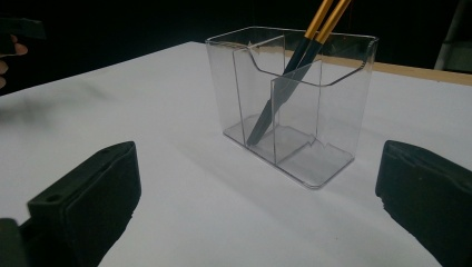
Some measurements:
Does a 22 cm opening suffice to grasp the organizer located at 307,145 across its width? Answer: yes
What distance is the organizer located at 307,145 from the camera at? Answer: 16.9 cm
